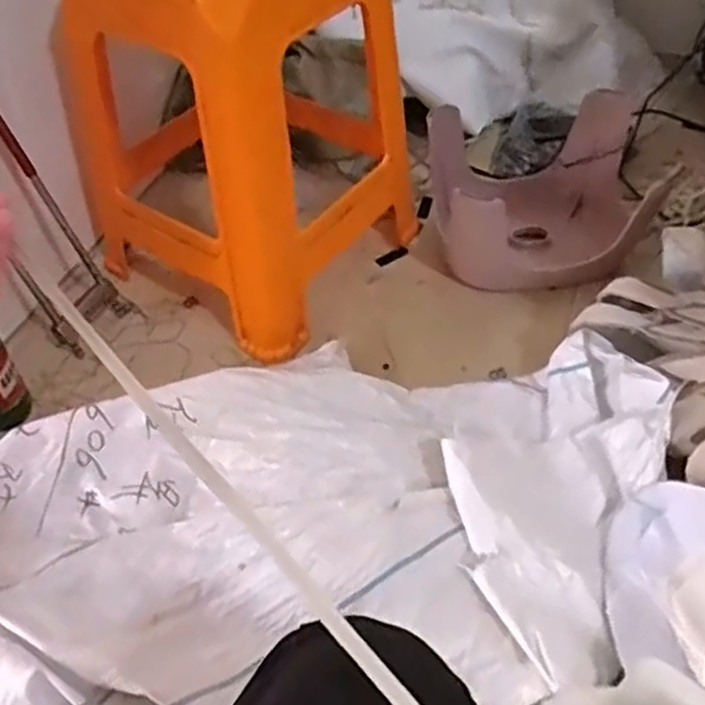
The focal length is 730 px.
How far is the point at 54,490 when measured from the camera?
0.744 m

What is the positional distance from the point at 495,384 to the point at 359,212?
0.291 meters

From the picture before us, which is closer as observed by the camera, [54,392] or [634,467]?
[634,467]

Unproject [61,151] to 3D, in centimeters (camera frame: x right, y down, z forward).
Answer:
(-45.5, -31.4, 111.8)

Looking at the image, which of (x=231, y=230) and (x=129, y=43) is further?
(x=129, y=43)

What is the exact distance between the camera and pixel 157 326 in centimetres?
102.1

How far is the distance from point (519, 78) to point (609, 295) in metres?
0.524

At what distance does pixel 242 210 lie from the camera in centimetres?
84.1

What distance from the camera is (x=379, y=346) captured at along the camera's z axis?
38.69 inches

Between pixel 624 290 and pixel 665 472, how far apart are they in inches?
8.34

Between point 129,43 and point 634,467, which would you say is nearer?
point 634,467

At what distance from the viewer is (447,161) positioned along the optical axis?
106.8 centimetres

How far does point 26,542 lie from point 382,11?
72.3 cm

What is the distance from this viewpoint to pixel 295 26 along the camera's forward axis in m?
0.758

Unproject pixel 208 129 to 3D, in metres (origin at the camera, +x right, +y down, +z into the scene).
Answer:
(-0.155, -0.239, 0.774)

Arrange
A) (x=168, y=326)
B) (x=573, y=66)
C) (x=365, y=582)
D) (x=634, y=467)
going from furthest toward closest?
(x=573, y=66)
(x=168, y=326)
(x=634, y=467)
(x=365, y=582)

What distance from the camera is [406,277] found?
106.6 centimetres

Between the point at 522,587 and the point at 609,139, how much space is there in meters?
0.693

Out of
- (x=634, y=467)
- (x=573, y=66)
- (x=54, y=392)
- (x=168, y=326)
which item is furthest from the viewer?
(x=573, y=66)

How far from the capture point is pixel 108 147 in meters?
1.007

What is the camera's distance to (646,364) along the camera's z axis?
85.2 cm

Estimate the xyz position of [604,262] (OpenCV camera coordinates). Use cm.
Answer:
(34.3, -12.3, 101.3)

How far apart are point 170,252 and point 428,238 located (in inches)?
16.11
